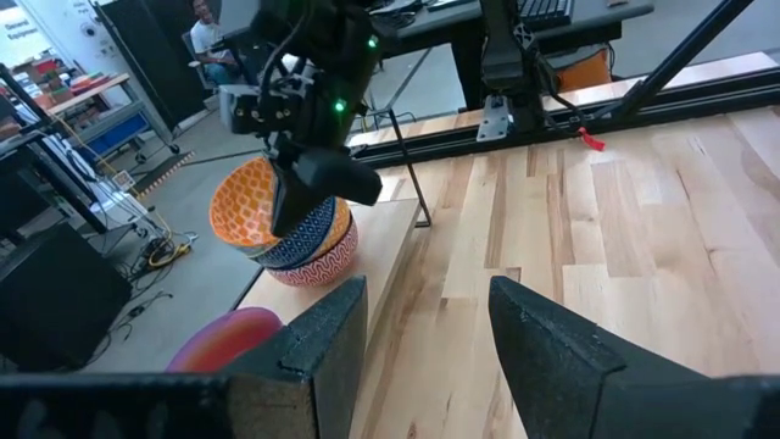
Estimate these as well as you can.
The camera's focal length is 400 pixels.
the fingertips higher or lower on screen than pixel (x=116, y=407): higher
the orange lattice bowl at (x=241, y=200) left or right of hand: left
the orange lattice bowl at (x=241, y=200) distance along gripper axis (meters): 0.306
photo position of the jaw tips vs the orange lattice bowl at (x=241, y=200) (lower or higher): lower
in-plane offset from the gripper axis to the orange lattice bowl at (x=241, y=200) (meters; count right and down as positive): (-0.173, 0.065)
